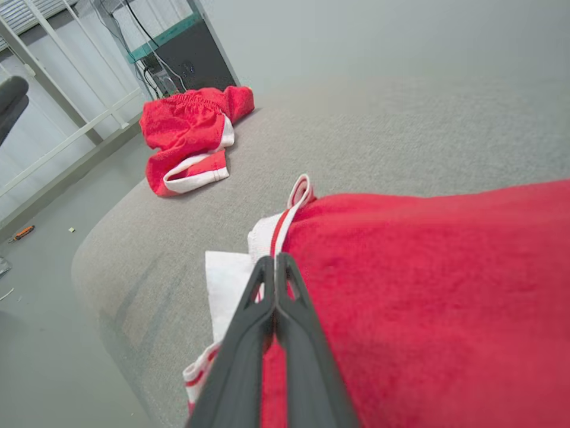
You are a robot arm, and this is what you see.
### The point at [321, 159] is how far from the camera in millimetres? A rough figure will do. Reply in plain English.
The point at [321, 159] sits about 291 mm away.

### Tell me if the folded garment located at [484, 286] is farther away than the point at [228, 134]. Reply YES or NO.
NO

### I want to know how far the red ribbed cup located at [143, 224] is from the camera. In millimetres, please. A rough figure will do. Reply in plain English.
I don't see any red ribbed cup in this image.

